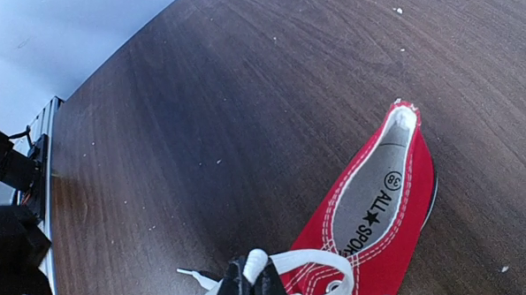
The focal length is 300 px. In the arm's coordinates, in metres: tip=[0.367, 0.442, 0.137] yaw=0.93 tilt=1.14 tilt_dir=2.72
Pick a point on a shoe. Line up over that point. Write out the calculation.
Shoe: pixel (342, 271)
Where the gripper would land: (300, 280)
Error right in the image ~ 0.023 m
Error up in the image ~ 0.001 m
Image right, in the arm's axes = (cos(yaw), sin(yaw)) = (cos(0.93), sin(0.93)) = (0.598, 0.802)
Image up, in the arm's axes = (-sin(yaw), cos(yaw)) = (-0.802, 0.598)
Move = error right * image right + error up * image up = 0.023 * (0.598, 0.802) + 0.001 * (-0.802, 0.598) = (0.013, 0.019) m
Goal = tip + move = (0.367, 0.442) + (0.013, 0.019) = (0.380, 0.461) m
Length of the move = sqrt(0.013**2 + 0.019**2) = 0.023 m
Lined up before the move (within 0.02 m)? 0.023 >= 0.02, so no
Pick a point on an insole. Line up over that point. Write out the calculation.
Insole: pixel (368, 205)
Where the gripper would land: (300, 280)
Error right in the image ~ 0.038 m
Error up in the image ~ 0.047 m
Image right, in the arm's axes = (cos(yaw), sin(yaw)) = (cos(0.93), sin(0.93)) = (0.598, 0.802)
Image up, in the arm's axes = (-sin(yaw), cos(yaw)) = (-0.802, 0.598)
Move = error right * image right + error up * image up = 0.038 * (0.598, 0.802) + 0.047 * (-0.802, 0.598) = (-0.015, 0.059) m
Goal = tip + move = (0.367, 0.442) + (-0.015, 0.059) = (0.352, 0.501) m
Length of the move = sqrt((-0.015)**2 + 0.059**2) = 0.061 m
Lined up before the move (within 0.02 m)? 0.061 >= 0.02, so no
